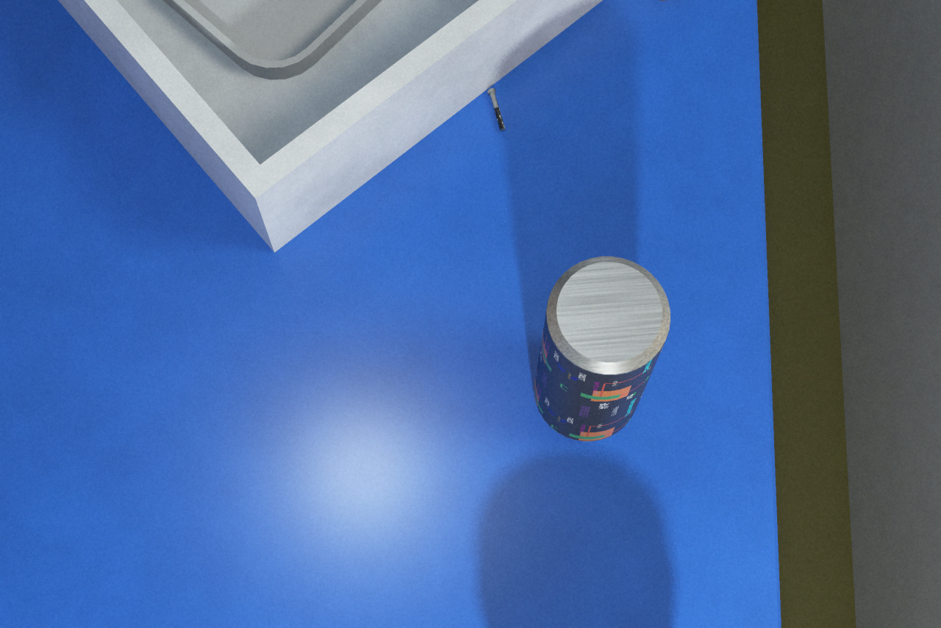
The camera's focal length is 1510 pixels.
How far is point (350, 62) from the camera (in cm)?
82.2
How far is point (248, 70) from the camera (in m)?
0.818
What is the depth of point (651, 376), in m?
0.771
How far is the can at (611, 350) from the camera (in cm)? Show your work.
Real size: about 5.1 cm
Edges: (542, 339), (657, 358)
Size in pixels = sqrt((657 - 542)^2 + (358 - 339)^2) = 117 px
Depth = focal length * real size / size in pixels = 1510 * 5.1 / 117 = 65.8 cm
